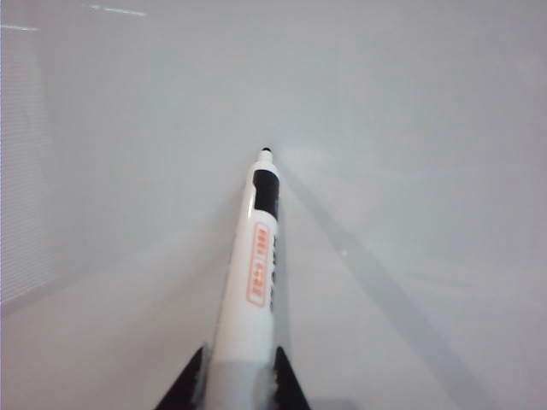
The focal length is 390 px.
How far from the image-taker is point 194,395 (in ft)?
0.274

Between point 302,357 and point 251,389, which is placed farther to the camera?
point 302,357

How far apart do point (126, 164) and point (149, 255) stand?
60 millimetres

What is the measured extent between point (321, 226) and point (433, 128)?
0.224 feet

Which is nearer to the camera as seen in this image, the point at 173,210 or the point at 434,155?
the point at 434,155

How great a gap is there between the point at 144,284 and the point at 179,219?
5.9cm

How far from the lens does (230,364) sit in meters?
0.094

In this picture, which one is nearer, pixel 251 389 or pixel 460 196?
pixel 251 389

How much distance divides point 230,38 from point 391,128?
0.302 ft

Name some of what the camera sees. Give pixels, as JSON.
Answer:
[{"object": "marker pen", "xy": [257, 273]}]

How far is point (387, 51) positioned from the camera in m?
0.162

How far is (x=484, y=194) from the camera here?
15.9 cm

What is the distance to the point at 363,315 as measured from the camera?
0.639ft

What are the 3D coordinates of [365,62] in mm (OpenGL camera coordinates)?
(37, 60, -167)

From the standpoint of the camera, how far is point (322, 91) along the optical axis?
0.590ft

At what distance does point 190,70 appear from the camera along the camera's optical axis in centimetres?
20.9

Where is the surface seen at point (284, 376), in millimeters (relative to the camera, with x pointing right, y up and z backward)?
(1, -38, -85)

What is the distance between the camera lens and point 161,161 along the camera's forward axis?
0.232 m
